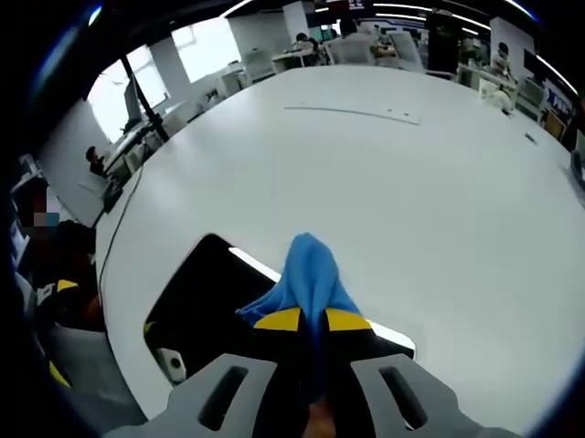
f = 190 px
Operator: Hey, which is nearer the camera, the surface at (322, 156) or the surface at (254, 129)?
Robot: the surface at (322, 156)
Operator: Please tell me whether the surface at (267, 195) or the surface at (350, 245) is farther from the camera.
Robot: the surface at (267, 195)
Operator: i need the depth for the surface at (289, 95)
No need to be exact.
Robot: 450 mm
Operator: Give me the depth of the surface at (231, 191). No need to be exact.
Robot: 234 mm
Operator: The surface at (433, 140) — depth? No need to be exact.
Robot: 220 mm
